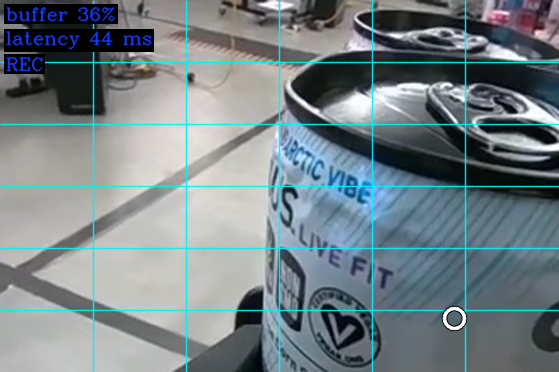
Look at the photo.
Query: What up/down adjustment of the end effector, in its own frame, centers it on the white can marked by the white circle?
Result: 2.5 centimeters up
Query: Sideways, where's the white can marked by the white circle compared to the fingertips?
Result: 0.4 centimeters to the right
